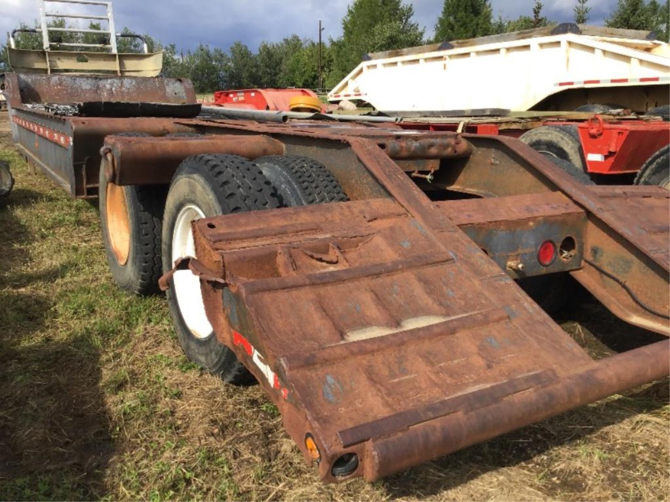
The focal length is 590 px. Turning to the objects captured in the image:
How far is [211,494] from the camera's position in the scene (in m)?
2.10

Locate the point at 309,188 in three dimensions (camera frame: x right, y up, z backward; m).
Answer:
(-0.12, 0.29, -2.75)

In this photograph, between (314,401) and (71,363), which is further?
(71,363)

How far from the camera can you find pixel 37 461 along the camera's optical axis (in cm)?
231

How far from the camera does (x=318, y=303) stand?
6.27 ft

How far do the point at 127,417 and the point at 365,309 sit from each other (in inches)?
51.1

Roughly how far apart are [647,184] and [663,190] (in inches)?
77.6

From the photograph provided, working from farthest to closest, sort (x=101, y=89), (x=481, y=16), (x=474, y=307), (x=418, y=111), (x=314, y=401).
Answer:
(x=481, y=16)
(x=418, y=111)
(x=101, y=89)
(x=474, y=307)
(x=314, y=401)

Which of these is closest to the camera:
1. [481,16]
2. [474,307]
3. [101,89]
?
[474,307]

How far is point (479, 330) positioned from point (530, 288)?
163cm

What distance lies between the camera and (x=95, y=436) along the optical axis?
96.4 inches

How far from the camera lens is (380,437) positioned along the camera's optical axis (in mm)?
1501

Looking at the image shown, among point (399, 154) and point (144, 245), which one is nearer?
point (399, 154)

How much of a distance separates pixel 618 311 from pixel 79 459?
232 cm

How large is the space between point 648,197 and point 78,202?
6.00m

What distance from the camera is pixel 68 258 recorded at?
4.75m

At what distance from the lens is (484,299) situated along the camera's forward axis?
81.1 inches

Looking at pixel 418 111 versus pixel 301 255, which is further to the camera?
pixel 418 111

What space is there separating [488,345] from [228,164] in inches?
55.6

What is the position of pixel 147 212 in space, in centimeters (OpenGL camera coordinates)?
(-118, 24, -373)

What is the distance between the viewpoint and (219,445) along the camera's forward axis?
7.77 feet

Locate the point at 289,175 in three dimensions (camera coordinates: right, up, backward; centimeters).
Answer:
(-21, 36, -282)

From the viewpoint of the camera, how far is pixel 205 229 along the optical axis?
6.90 feet
